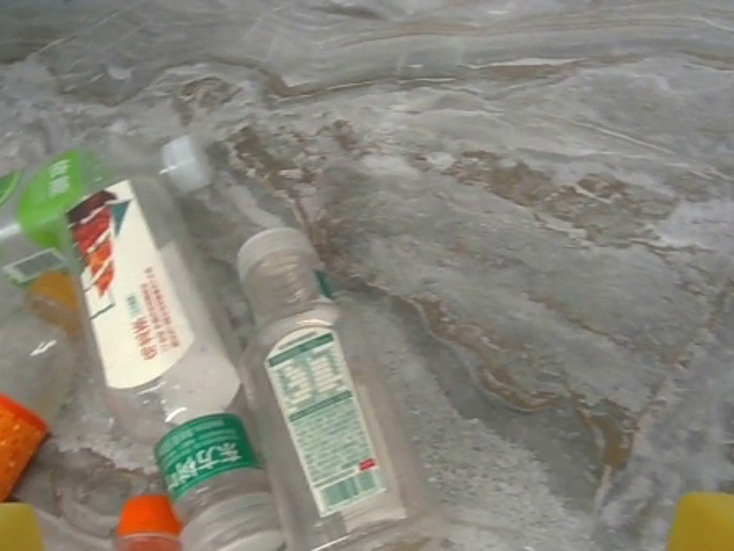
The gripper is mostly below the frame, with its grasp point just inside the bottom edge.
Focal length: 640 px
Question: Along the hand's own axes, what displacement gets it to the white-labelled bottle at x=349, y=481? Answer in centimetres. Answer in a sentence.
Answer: In the gripper frame, the offset from the fingertips to the white-labelled bottle at x=349, y=481 is 0.1 cm to the left, 9.0 cm down and 10.9 cm forward.

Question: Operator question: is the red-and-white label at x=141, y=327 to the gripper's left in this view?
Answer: Yes.

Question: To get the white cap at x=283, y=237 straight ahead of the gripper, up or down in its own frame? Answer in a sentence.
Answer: To aim directly at the white cap at x=283, y=237, the end effector must shift, in its own frame, down.

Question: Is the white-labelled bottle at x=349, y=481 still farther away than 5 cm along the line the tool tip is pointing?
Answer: Yes.

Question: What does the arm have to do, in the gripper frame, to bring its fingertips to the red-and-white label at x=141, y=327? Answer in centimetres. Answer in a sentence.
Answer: The fingertips will meet the red-and-white label at x=141, y=327 after a gripper-frame move of 9.3 cm to the left, 6.6 cm down and 18.0 cm forward.

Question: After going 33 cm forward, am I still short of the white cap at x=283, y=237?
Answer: No.

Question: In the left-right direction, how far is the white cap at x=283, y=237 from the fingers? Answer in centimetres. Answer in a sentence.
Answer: I need to move sideways to line up with the white cap at x=283, y=237, and the move is 3.2 cm to the left.

